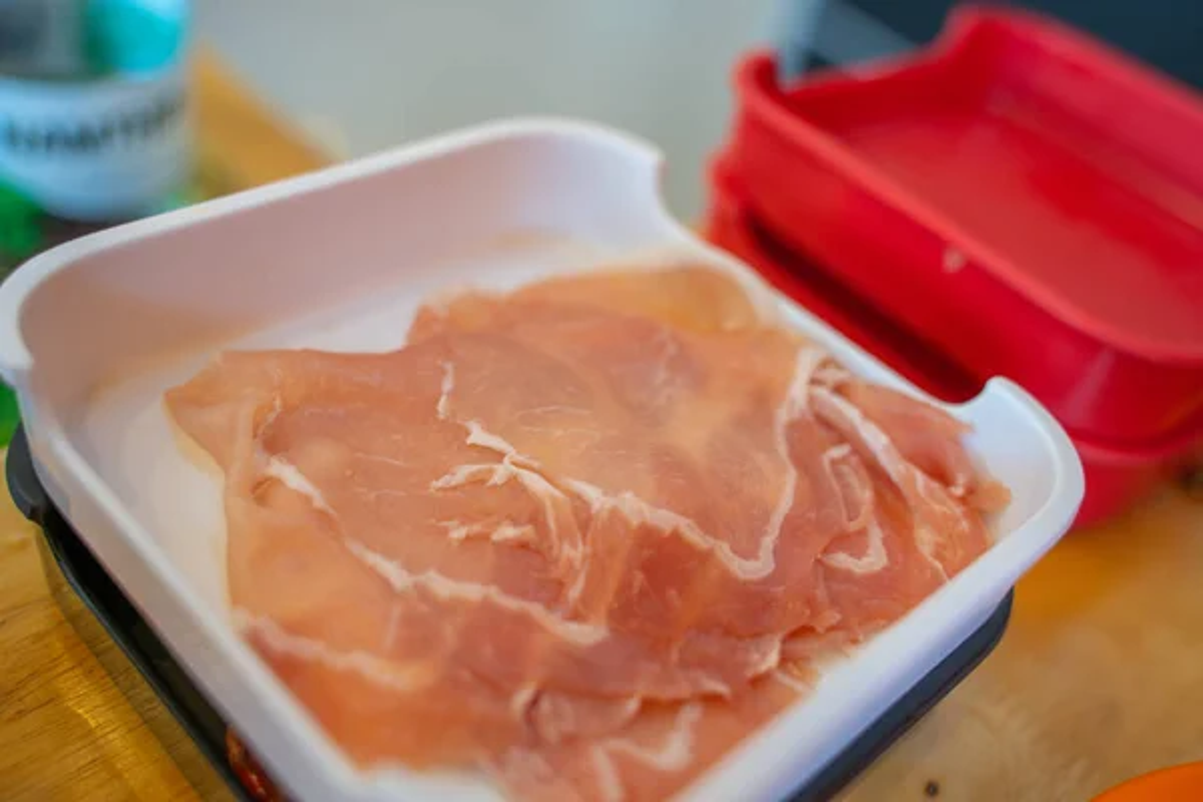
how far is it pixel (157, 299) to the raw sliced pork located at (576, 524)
~3.9 in

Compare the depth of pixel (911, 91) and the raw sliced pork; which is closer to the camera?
the raw sliced pork

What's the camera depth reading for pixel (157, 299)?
~13.0 in

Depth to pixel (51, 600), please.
~12.5 in

